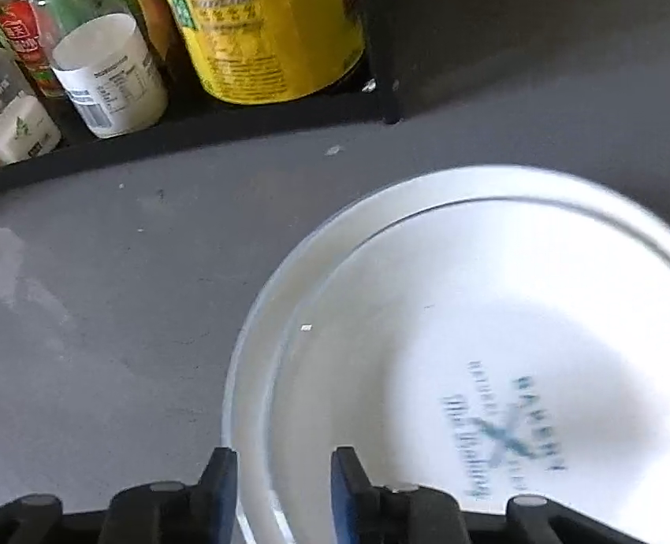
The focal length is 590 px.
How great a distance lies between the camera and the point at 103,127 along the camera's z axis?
1.058 feet

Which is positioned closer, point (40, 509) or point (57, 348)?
point (40, 509)

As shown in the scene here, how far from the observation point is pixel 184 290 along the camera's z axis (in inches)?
11.17

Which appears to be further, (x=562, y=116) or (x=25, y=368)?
(x=562, y=116)

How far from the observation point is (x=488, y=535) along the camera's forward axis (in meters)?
0.09

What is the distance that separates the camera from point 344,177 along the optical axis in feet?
1.00

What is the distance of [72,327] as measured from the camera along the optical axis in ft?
0.92

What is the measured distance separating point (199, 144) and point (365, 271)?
15.1 centimetres

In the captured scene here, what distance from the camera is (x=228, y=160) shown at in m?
0.32

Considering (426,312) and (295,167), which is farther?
(295,167)

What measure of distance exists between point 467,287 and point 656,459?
0.351ft

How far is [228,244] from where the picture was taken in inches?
11.57

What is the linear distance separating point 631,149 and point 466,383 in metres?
0.17

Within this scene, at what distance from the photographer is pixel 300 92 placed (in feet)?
0.98

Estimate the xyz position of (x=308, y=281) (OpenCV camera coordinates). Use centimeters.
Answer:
(-1.0, 0.4, 22.6)

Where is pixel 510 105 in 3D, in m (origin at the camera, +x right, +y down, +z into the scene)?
(0.102, -0.097, 0.320)

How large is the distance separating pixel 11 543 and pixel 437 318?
19.6 cm

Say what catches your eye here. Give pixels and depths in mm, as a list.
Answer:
- grey tabletop (16, 333): 284 mm
